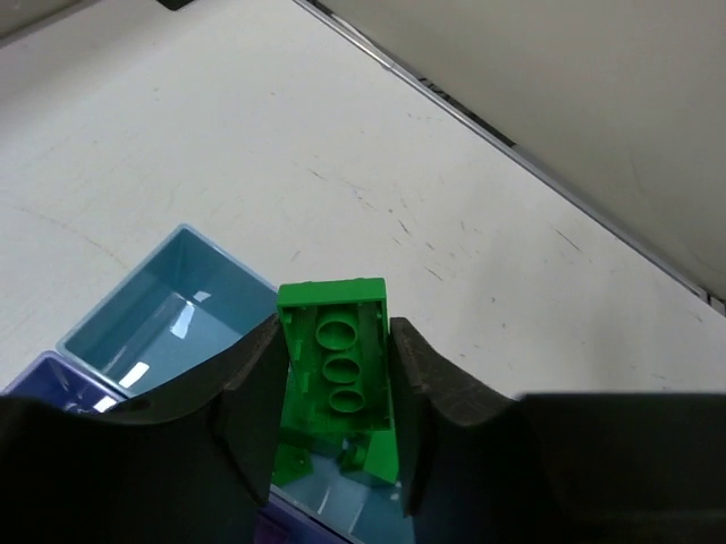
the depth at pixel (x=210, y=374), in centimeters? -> 9.4
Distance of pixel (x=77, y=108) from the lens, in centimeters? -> 29.0
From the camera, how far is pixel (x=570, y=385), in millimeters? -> 352
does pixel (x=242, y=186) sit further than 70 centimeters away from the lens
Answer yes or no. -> no
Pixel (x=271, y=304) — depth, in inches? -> 8.5
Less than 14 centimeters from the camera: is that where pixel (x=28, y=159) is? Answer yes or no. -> no
